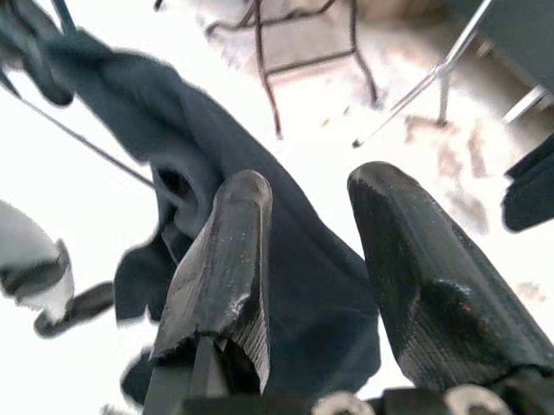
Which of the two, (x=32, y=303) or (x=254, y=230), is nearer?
(x=254, y=230)

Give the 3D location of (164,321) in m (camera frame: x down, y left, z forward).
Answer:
(0.022, 0.021, 0.065)

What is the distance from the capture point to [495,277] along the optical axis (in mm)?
63

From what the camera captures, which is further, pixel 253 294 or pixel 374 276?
pixel 374 276

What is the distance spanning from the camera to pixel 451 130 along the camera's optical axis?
1.287m

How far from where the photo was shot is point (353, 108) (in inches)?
49.76

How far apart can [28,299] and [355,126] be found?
1036 mm

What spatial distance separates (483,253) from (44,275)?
553mm

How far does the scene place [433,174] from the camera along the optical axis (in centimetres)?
114.8

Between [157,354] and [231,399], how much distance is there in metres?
0.019

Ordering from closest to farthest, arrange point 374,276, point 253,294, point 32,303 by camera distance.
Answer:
point 253,294 < point 374,276 < point 32,303

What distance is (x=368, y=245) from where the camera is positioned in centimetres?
8.5

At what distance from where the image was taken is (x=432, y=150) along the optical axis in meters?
1.211

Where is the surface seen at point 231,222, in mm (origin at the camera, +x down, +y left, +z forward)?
(4, 9, 67)

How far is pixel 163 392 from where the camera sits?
0.064 metres

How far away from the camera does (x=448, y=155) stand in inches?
47.67

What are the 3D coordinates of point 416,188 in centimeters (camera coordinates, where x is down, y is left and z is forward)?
(-0.3, -3.0, 7.6)

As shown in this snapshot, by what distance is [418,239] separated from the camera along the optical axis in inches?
2.44

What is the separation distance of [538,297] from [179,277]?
46.49 inches

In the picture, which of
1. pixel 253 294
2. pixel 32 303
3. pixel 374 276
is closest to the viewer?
pixel 253 294

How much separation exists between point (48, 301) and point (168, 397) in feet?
1.899

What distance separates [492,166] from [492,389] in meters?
1.366

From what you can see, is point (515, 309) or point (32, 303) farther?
point (32, 303)
